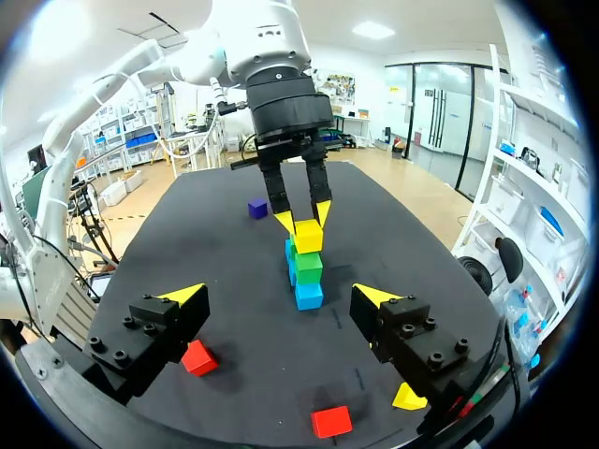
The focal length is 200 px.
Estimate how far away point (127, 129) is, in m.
3.124
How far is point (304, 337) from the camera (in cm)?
20.5
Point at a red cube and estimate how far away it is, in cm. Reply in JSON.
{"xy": [198, 360], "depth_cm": 14.7}
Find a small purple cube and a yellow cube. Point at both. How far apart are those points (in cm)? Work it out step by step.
Small purple cube: pixel (256, 206), depth ≈ 40.7 cm
Yellow cube: pixel (309, 231), depth ≈ 23.7 cm
Difference across the image ≈ 9.7 cm
Depth difference = 40.7 - 23.7 = 17.0 cm
Total distance = √(difference across the image² + depth difference²) = √(9.7² + 17.0²) = 19.6 cm
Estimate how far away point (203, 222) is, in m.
0.409
